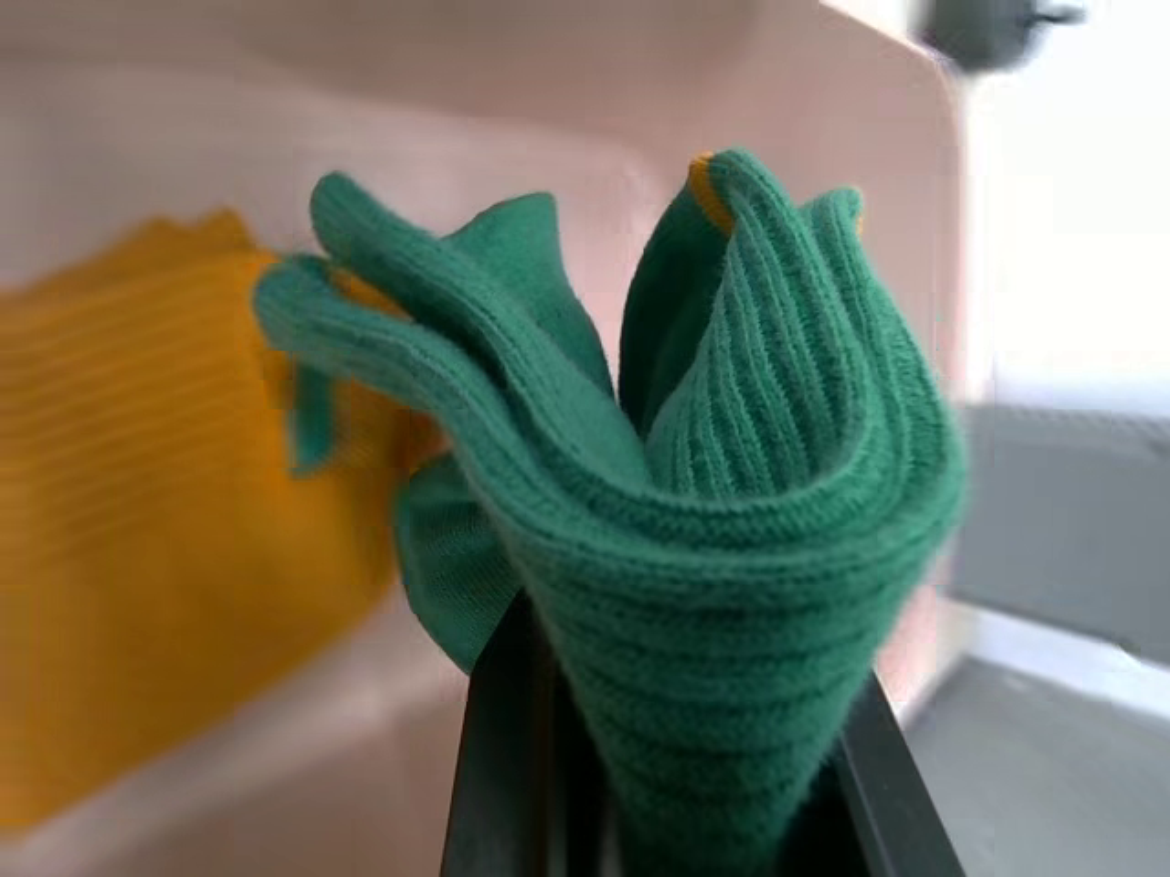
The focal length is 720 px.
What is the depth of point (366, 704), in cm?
18.0
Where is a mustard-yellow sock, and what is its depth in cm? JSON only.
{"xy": [148, 550], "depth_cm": 12.4}
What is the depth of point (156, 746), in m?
0.134
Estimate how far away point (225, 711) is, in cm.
14.1
